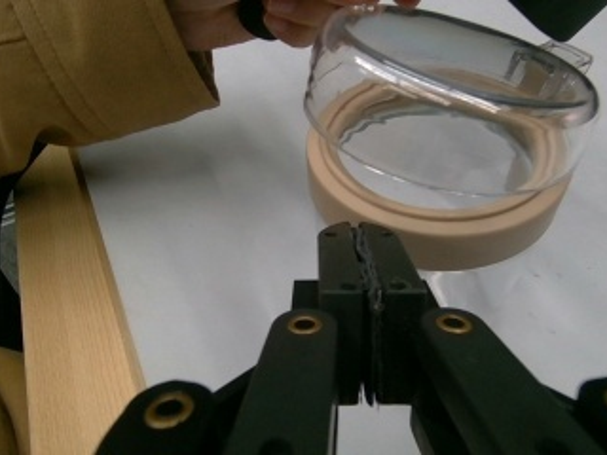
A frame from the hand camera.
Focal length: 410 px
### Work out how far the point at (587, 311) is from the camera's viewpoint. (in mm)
Roughly 180 millimetres.

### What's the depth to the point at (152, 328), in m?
The depth is 0.195 metres.

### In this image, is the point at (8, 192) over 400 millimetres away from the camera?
no

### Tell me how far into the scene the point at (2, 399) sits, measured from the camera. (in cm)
The depth is 20.8 centimetres.

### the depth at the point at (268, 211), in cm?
23.6 centimetres, roughly.

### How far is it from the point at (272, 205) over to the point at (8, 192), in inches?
The distance is about 6.8 inches.

